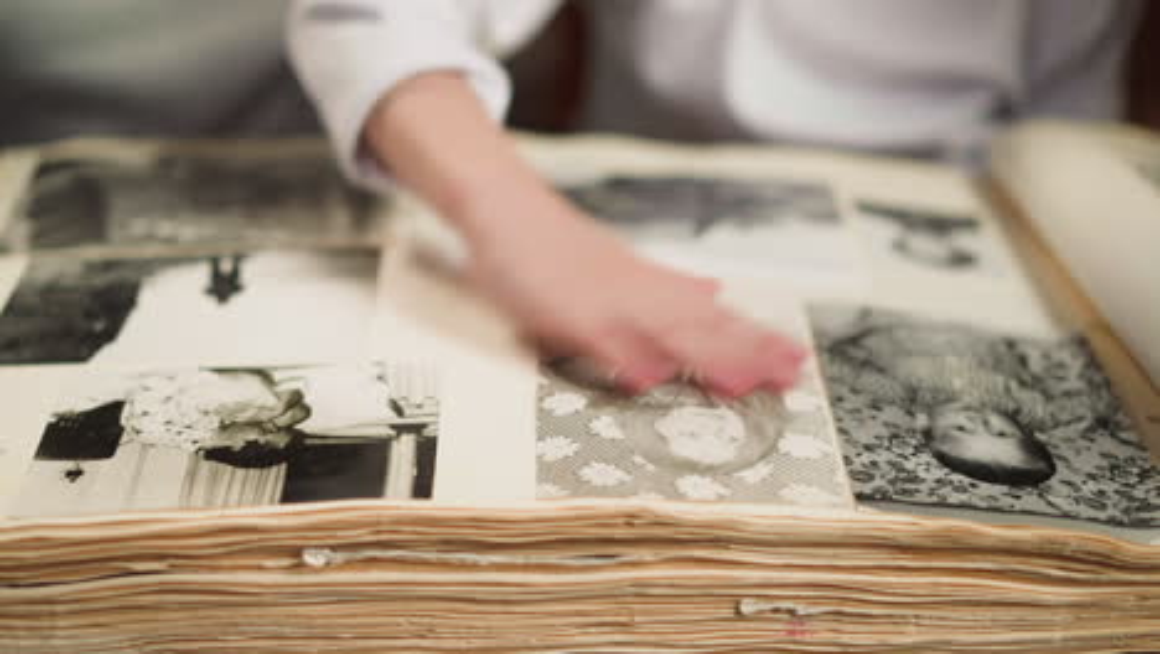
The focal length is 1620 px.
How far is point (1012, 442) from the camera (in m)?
0.670
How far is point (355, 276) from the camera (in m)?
0.752
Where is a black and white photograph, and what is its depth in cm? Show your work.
Pixel: (236, 437)
Edges: (33, 462), (435, 422)
Size in pixels = √((435 − 33)² + (462 − 422)²) = 404 px
Physical size ≈ 16.0 cm
Depth = focal length × physical size ÷ size in pixels = 1620 × 16.0 ÷ 404 = 64.2 cm
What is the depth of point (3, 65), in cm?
94.5
